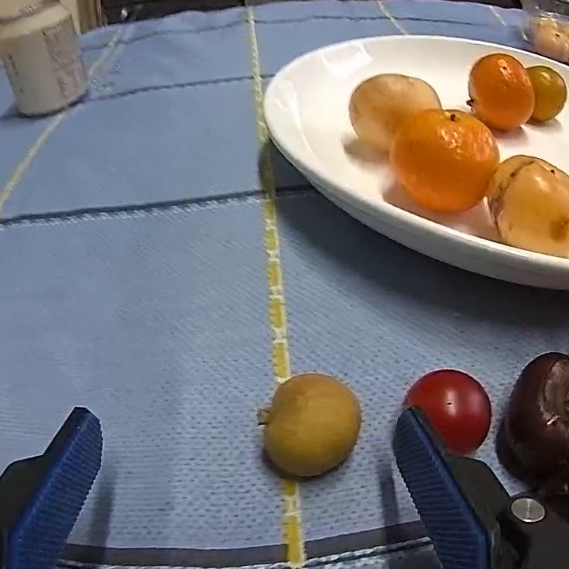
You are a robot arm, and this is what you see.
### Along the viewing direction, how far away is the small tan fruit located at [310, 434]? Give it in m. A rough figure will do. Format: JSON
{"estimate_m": 0.12}

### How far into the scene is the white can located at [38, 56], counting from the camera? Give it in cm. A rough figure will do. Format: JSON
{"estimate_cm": 31}

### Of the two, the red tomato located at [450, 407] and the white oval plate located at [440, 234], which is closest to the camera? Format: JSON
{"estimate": "red tomato"}

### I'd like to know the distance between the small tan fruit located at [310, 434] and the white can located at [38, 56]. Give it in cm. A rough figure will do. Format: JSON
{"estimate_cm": 33}

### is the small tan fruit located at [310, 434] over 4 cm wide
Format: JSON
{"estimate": false}

